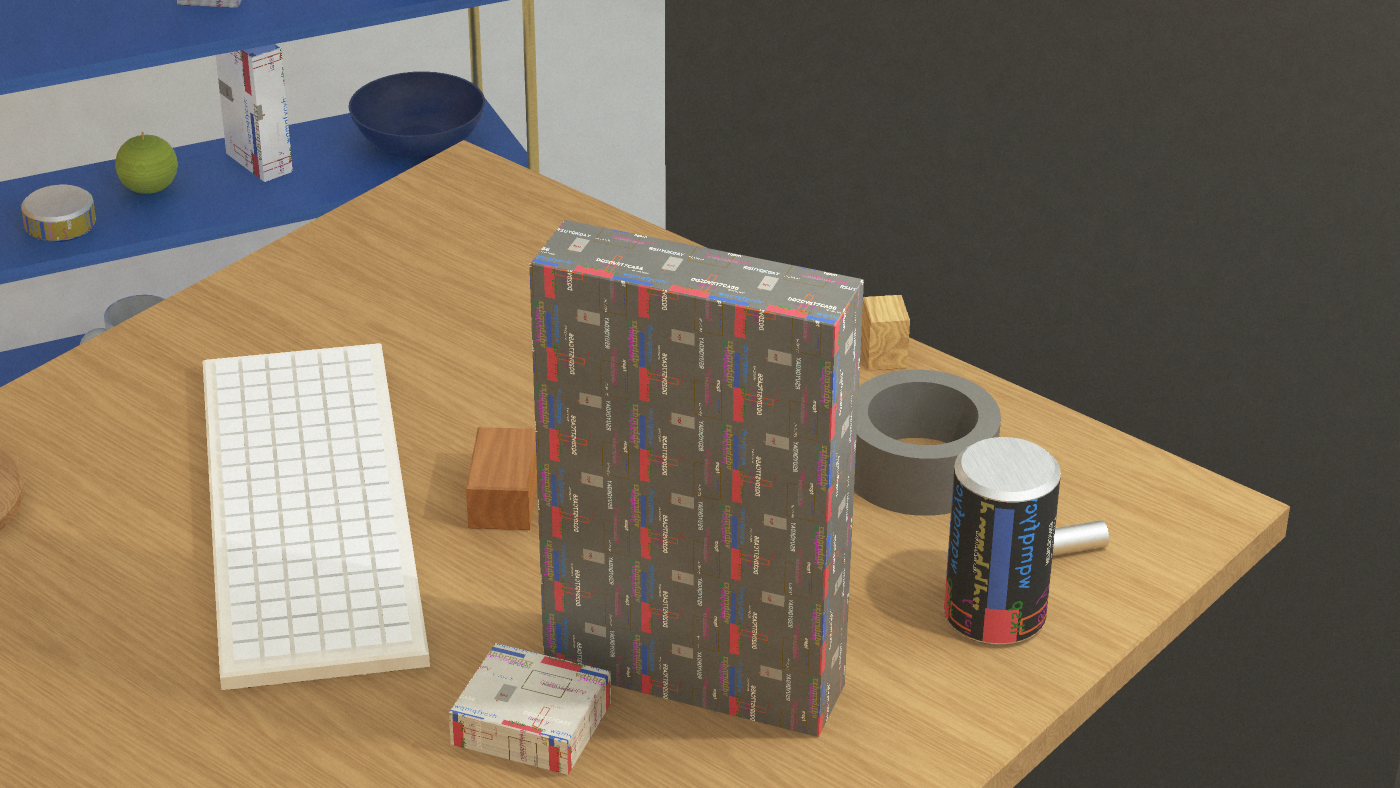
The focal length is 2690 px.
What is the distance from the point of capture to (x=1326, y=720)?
2283 millimetres

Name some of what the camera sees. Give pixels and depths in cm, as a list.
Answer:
- box [530, 708]: 162.7 cm
- keyboard [309, 519]: 180.2 cm

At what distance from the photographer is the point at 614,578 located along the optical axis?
163.6 centimetres

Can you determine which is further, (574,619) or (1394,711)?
(1394,711)

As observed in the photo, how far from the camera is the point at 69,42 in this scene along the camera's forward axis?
3125 millimetres

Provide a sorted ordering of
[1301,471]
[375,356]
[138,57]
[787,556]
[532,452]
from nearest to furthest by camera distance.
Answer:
[787,556], [532,452], [375,356], [1301,471], [138,57]

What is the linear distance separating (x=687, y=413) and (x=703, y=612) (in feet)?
0.474

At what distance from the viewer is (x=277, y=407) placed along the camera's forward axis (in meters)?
1.905

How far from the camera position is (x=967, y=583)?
1698mm

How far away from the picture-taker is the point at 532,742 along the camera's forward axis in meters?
1.613

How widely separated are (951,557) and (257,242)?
2.193 meters

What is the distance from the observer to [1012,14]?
2.169 m

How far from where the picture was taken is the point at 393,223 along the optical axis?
7.039 feet

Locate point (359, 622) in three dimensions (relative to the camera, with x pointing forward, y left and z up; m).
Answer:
(1.709, 0.216, -0.145)

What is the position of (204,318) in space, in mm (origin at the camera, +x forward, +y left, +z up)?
(2030, 373, 57)

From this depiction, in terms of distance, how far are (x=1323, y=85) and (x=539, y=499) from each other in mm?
739

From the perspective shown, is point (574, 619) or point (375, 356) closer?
point (574, 619)

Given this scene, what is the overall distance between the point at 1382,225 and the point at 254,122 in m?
1.678
